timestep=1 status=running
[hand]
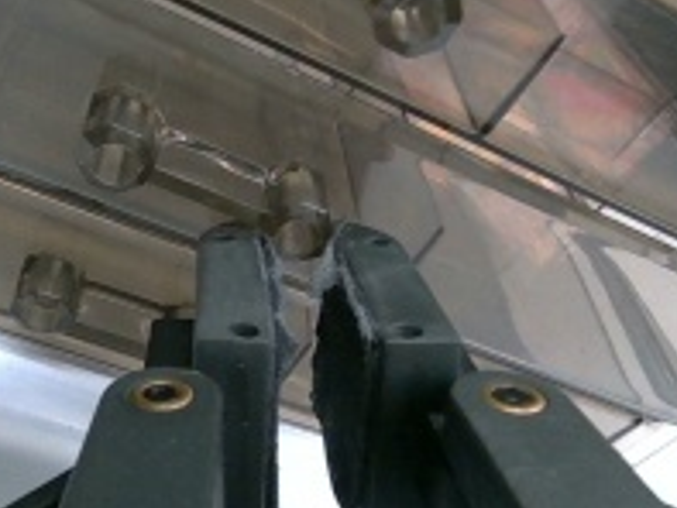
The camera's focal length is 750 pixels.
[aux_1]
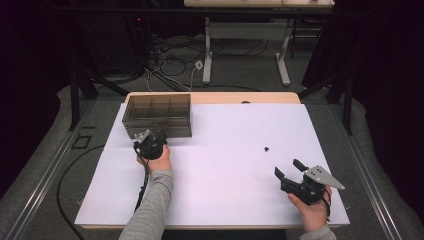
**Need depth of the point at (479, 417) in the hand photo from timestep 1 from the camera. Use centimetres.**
7.0

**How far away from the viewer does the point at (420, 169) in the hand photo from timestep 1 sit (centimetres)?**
9.7

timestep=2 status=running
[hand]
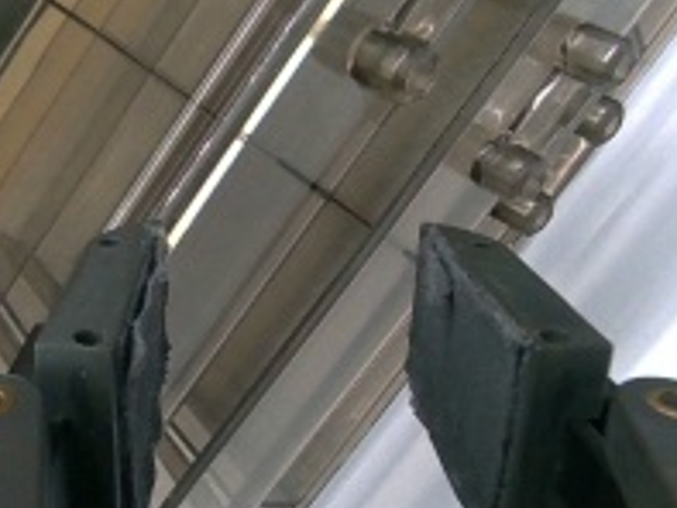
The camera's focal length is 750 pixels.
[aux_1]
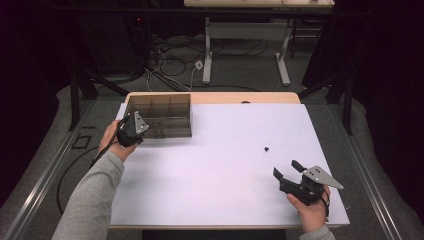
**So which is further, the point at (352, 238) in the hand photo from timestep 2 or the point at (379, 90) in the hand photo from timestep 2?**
point at (352, 238) in the hand photo from timestep 2

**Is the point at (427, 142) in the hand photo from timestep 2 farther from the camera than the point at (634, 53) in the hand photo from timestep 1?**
Yes.

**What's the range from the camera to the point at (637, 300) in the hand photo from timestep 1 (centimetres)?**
11.8

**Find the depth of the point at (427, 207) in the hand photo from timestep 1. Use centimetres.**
10.1

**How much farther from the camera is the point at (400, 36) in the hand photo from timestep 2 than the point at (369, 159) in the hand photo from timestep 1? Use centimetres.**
2.9

